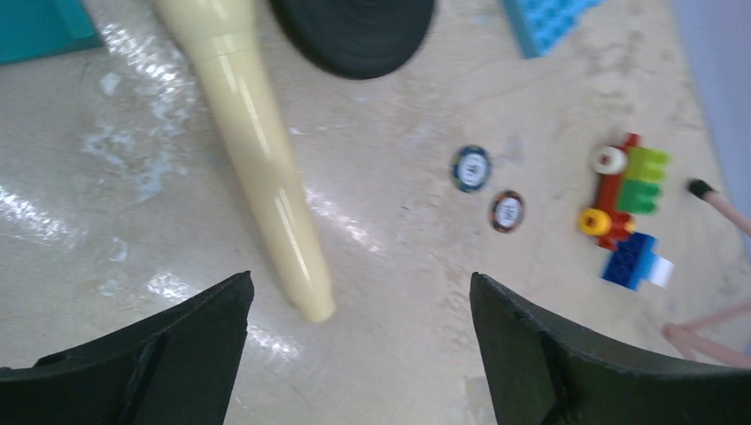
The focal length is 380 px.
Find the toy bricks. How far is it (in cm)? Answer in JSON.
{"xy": [624, 208], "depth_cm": 37.4}
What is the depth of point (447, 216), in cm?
31.9
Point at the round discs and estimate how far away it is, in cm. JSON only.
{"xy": [471, 167], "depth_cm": 31.7}
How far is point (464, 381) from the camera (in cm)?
37.7
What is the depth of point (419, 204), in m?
0.30
